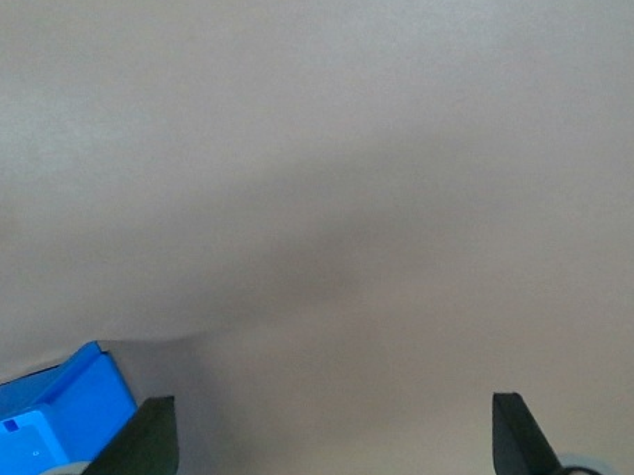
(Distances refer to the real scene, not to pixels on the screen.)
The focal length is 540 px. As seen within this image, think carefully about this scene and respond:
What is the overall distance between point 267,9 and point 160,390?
1.577 feet

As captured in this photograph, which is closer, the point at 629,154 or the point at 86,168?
the point at 629,154

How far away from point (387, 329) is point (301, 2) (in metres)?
0.377

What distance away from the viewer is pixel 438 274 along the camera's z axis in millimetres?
609

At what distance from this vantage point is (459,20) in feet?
1.708

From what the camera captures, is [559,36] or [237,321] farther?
[237,321]

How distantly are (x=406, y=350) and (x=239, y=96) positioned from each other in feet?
1.149

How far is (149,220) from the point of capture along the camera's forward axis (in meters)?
0.638

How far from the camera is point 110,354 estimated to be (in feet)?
2.306

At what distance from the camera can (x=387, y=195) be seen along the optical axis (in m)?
0.589

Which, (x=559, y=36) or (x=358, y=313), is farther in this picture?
(x=358, y=313)

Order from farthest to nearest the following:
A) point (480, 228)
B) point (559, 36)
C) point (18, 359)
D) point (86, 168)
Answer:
1. point (18, 359)
2. point (86, 168)
3. point (480, 228)
4. point (559, 36)

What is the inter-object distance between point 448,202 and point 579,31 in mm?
219

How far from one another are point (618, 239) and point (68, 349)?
2.199ft

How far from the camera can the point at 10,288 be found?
69.2cm

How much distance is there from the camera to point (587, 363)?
61.8cm

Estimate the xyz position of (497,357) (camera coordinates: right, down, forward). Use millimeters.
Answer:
(215, 144, 632)

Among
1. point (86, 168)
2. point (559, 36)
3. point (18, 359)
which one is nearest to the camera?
point (559, 36)

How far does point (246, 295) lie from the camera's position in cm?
65.1

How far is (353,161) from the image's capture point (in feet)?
1.911

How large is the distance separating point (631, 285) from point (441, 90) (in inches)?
12.23

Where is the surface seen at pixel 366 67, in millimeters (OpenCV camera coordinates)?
(52, -177, 549)

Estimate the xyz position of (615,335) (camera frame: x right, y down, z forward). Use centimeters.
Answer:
(34.8, 11.5, 60.2)
